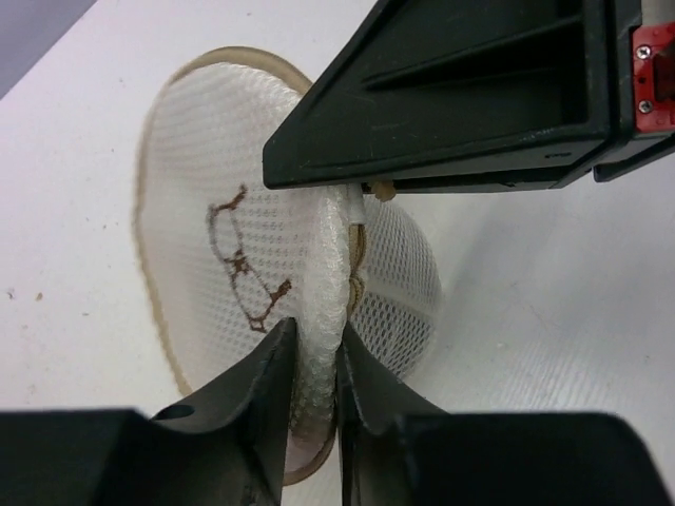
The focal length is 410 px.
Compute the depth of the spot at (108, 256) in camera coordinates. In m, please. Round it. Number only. 0.32
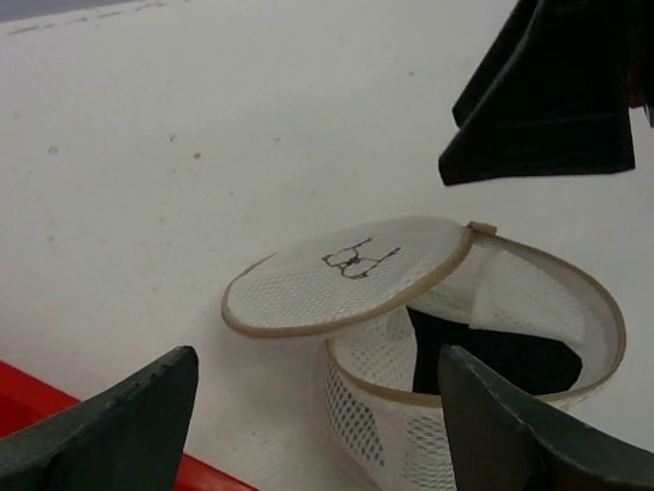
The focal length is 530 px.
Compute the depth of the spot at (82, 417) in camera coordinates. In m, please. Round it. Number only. 0.09
